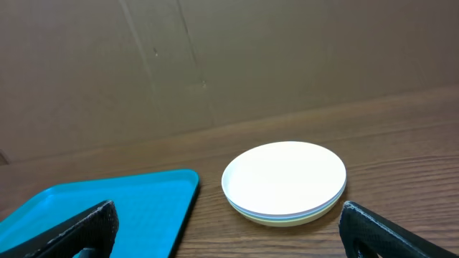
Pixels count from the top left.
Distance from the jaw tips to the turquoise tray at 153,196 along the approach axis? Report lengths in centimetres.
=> Around 27.0 centimetres forward.
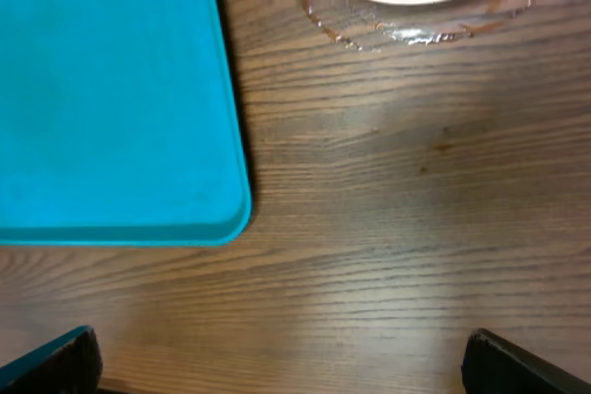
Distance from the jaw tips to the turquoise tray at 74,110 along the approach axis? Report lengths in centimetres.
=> Around 28.8 centimetres forward.
